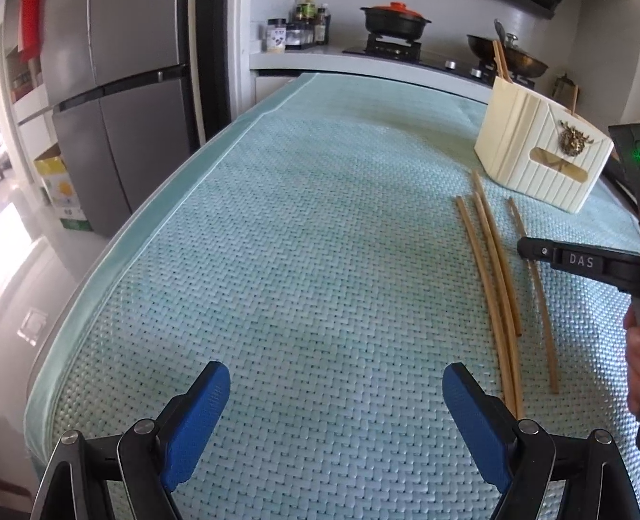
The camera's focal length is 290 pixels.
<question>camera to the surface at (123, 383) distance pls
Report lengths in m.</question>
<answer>0.125 meters.</answer>
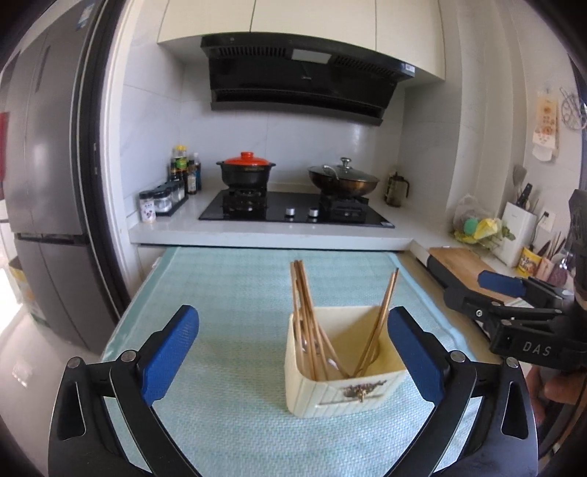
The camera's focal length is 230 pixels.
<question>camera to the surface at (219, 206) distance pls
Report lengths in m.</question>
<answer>0.890 meters.</answer>
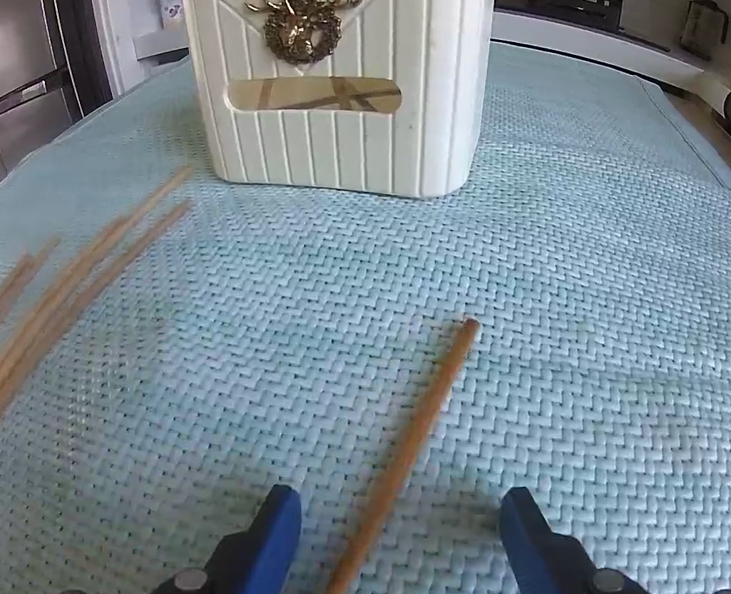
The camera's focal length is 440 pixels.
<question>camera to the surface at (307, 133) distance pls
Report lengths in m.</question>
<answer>0.225 meters.</answer>
